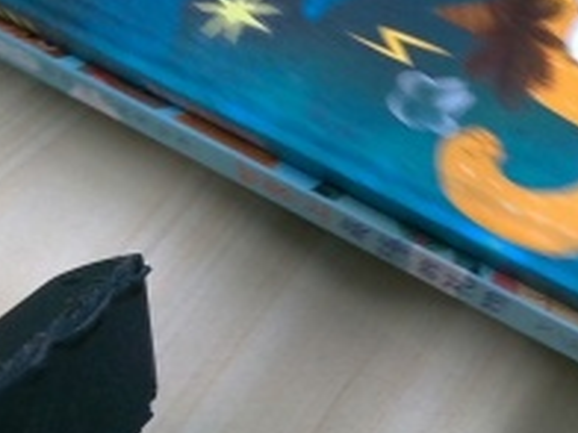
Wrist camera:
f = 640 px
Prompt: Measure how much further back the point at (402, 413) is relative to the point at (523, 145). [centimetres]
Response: 2.1 centimeters

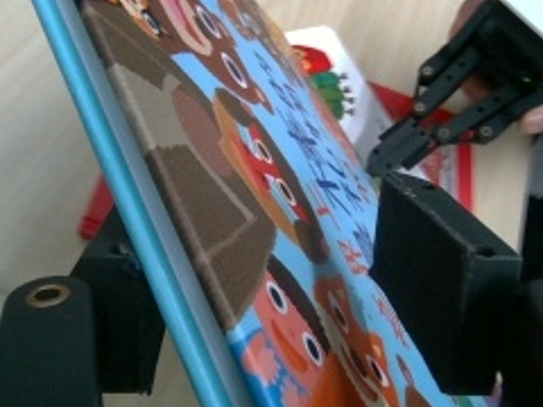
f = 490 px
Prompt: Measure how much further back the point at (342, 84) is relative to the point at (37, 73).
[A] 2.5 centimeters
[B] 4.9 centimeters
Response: B

